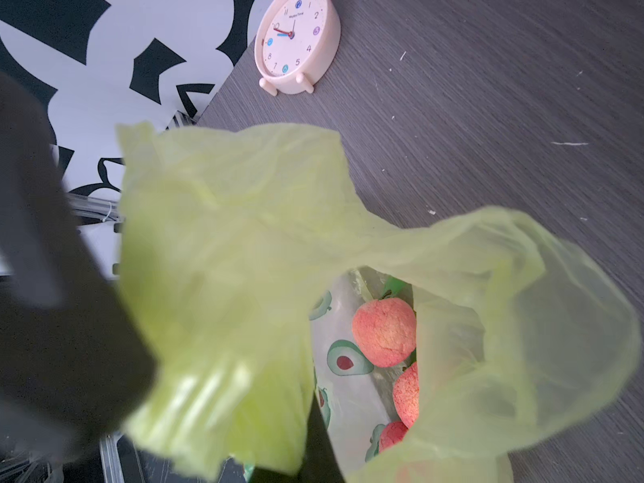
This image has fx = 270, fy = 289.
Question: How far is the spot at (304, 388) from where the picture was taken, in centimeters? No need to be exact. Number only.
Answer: 8

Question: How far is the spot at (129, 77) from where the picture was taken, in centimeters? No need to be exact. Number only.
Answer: 46

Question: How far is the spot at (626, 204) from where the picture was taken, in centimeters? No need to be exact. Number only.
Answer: 22

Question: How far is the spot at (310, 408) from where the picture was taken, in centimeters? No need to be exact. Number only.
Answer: 8

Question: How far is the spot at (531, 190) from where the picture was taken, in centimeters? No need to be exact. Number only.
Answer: 25

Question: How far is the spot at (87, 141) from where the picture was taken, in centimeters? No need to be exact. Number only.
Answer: 49

